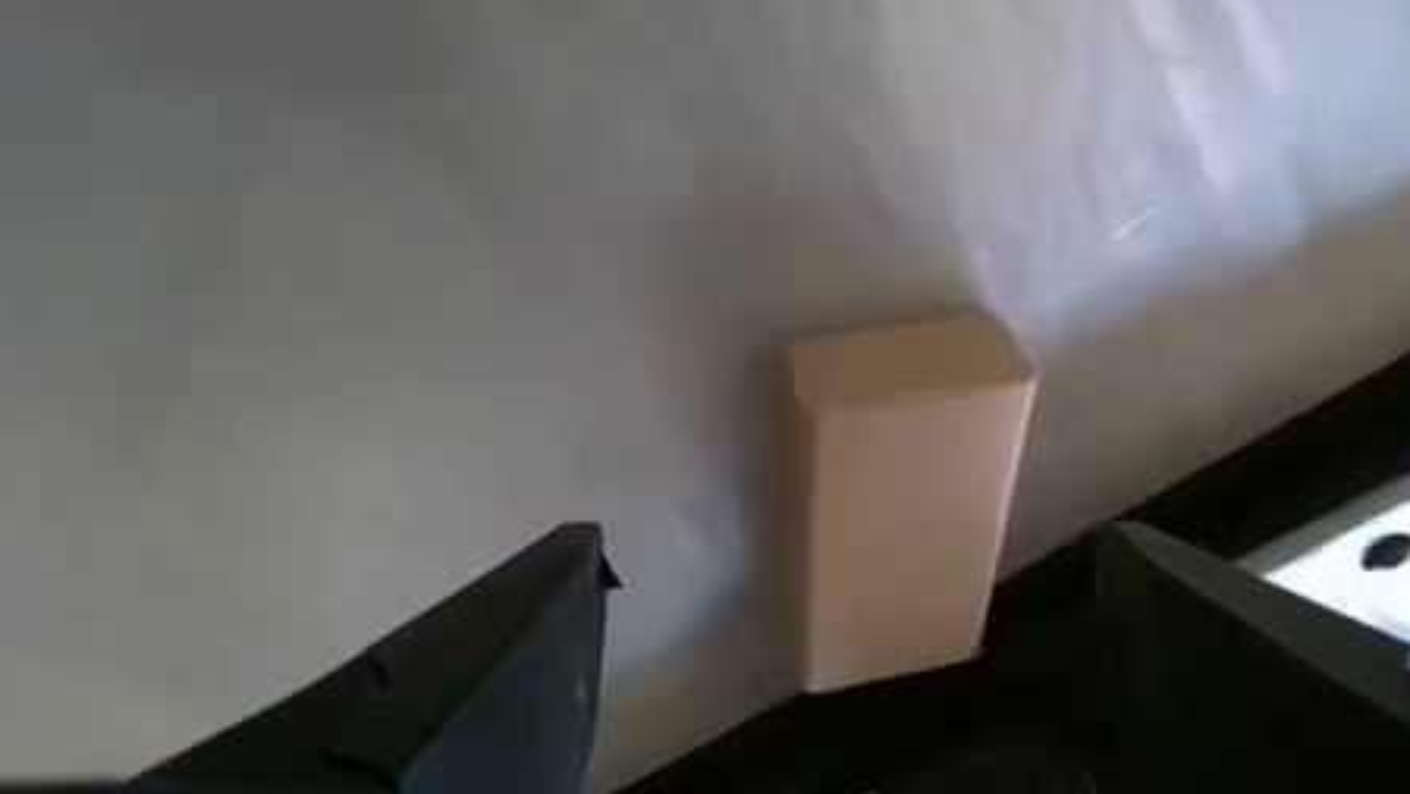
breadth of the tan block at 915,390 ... 2.8 centimetres.
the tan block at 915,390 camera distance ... 12.6 centimetres.
